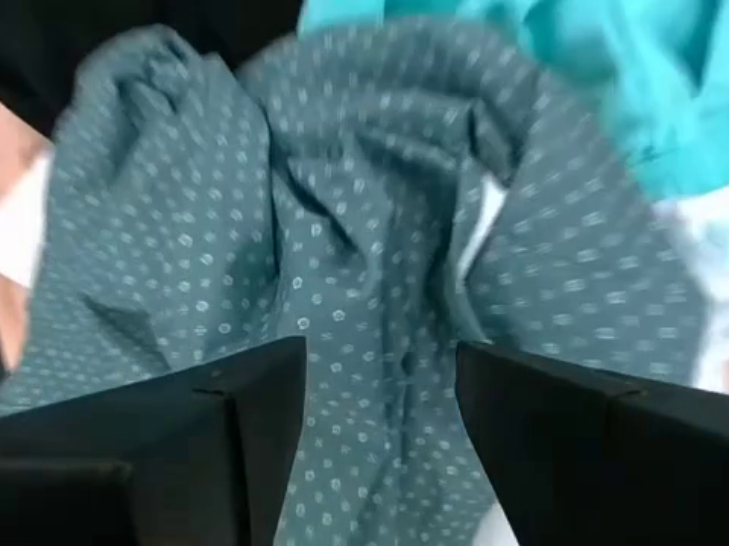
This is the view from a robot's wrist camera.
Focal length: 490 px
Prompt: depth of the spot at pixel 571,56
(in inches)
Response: around 7.5 inches

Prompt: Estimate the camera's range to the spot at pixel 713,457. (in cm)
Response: around 4.8 centimeters

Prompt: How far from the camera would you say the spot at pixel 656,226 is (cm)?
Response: around 14.3 centimeters

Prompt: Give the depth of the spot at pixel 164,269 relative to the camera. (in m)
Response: around 0.186 meters

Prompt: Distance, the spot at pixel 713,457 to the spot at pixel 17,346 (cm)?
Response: around 38.3 centimeters

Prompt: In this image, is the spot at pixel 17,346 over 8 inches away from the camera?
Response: yes

